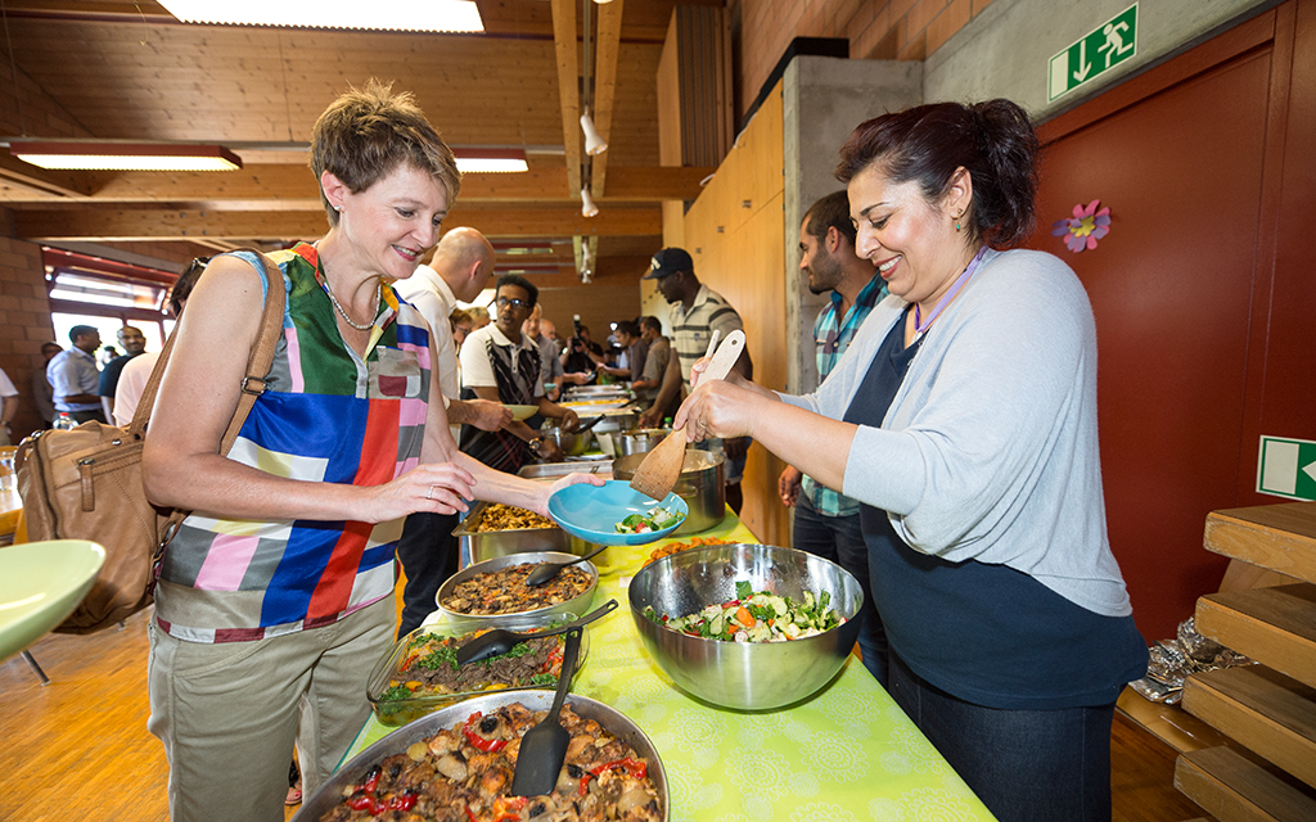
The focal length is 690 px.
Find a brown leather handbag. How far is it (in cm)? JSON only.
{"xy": [112, 484], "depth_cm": 92.4}
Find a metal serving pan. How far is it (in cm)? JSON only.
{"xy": [459, 717], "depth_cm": 81.7}
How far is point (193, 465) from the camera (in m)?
0.843
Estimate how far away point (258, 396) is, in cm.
90.1
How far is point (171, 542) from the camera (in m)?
0.921
